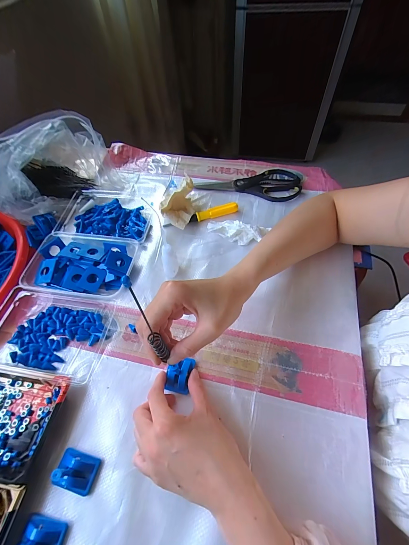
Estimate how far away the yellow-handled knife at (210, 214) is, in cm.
47.2
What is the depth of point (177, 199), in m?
0.438
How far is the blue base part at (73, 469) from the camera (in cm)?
26.8
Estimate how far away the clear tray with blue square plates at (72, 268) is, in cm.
41.2
